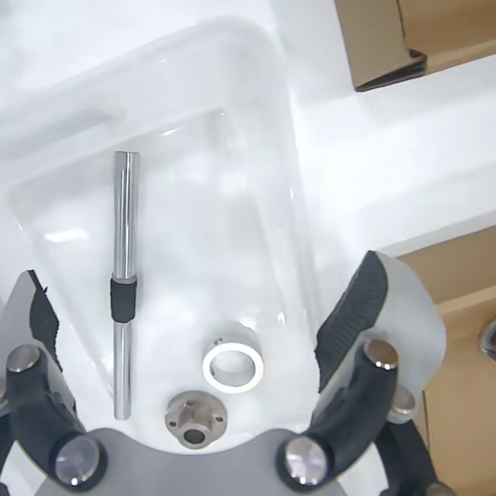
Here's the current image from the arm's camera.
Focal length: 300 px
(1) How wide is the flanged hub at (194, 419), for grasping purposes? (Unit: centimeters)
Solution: I'd say 4.7 centimeters.
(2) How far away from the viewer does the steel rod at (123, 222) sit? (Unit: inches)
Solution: 8.9 inches from the camera.
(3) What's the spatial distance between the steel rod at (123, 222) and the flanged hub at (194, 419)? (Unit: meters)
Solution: I'd say 0.176 meters.
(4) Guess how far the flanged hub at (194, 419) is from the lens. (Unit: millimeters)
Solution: About 255 millimeters.
